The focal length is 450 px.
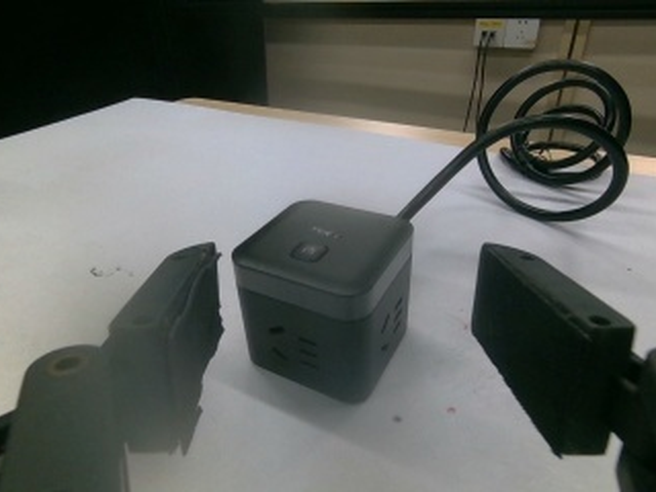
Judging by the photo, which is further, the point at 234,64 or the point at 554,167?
the point at 234,64

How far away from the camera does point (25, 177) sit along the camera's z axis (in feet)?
1.325

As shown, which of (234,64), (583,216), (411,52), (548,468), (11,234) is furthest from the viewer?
(411,52)

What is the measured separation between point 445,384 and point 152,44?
3.472 feet

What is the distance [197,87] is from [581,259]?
1.085 m

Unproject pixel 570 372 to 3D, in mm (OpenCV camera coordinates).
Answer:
(37, 19, 70)

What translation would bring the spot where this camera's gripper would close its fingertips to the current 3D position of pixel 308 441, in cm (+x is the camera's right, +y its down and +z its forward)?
(-1.1, 6.8, 5.5)

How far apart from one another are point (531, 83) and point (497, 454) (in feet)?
4.587

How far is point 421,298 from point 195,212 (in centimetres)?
18.2

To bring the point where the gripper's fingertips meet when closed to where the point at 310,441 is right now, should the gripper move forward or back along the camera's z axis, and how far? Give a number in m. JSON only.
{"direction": "forward", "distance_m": 0.055}

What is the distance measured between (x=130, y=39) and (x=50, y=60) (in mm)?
194

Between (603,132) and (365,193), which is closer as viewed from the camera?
(603,132)

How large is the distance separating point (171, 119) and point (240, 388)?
43.4cm

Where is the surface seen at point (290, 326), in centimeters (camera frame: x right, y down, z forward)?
(-1.5, 3.1, 17.3)

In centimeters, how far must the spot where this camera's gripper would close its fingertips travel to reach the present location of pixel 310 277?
4.8

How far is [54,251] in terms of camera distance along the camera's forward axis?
290 mm

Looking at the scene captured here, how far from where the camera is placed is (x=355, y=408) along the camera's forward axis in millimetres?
180

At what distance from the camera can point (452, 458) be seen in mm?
161

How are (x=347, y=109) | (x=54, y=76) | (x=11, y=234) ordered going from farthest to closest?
(x=347, y=109)
(x=54, y=76)
(x=11, y=234)

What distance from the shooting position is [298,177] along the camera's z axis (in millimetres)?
374

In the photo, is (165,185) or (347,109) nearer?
(165,185)

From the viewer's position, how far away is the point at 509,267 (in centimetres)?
8.9

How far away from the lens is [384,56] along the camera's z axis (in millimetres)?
1545

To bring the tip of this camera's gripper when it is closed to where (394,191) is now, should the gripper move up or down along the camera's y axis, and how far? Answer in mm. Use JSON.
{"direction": "up", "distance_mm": 48}

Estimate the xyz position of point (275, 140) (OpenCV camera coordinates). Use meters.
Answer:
(-0.054, -0.108, 0.453)

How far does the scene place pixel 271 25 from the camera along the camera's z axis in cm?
174.8

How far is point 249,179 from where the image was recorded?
37.5 cm
